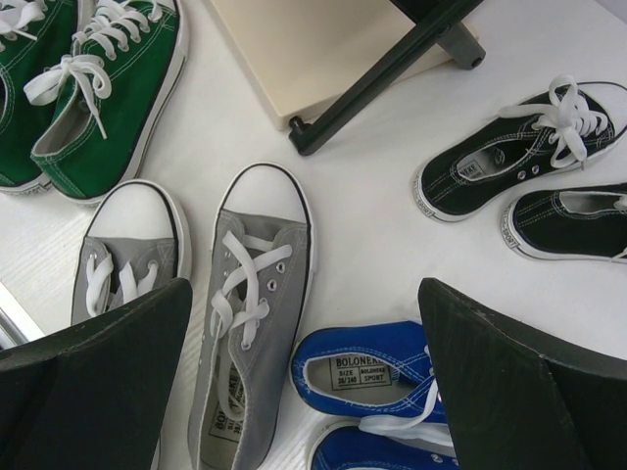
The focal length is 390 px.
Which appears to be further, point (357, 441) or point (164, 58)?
point (164, 58)

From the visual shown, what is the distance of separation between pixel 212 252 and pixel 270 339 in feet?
0.353

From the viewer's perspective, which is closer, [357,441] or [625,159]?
[357,441]

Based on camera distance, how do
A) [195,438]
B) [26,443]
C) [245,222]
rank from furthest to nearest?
1. [245,222]
2. [195,438]
3. [26,443]

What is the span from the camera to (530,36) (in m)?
0.451

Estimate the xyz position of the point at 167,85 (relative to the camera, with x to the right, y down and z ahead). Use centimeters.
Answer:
(-14.2, -14.8, 37.0)

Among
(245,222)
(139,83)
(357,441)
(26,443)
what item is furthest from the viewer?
(139,83)

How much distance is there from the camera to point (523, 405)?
0.261 feet

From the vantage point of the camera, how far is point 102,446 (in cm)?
8.7

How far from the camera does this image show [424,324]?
149 millimetres

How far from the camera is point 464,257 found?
365 mm

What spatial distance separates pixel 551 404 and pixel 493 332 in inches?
0.96

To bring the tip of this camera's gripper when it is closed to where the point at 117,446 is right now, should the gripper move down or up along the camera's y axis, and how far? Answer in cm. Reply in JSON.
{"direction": "down", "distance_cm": 3.1}

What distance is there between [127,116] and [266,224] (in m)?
0.156

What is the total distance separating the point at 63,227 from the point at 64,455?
0.322 m

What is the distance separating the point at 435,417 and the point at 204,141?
310 millimetres

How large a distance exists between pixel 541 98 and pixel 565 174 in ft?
0.270

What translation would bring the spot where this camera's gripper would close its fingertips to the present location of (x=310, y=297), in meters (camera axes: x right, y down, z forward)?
(0.001, 0.032, 0.193)

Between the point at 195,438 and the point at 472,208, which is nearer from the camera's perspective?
the point at 195,438

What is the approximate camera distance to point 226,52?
0.407 metres

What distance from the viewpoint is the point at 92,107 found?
11.72 inches

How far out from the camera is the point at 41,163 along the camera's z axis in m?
0.272

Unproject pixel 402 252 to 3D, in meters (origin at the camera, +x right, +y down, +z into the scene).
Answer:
(0.083, 0.013, 0.361)

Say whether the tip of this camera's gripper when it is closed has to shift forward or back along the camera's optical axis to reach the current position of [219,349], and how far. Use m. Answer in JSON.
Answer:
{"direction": "forward", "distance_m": 0.105}

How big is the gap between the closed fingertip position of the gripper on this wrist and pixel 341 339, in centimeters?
14.4

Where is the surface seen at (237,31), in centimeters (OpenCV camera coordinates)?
(-7.6, -20.8, 38.4)

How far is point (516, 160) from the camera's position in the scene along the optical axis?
1.092 feet
